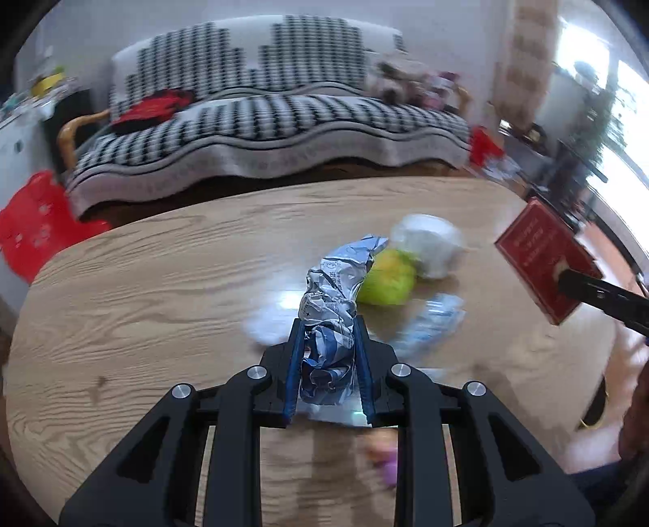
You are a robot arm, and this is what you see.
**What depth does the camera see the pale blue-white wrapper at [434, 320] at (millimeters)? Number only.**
228

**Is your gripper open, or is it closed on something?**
It is closed on something held between its jaws.

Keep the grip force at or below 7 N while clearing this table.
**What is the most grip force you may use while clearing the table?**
7 N

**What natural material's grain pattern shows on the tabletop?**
Wood

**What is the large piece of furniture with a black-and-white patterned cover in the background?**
A sofa

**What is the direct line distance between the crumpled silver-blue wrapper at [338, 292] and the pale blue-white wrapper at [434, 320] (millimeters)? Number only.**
145

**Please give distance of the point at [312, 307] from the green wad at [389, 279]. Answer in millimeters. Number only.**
126

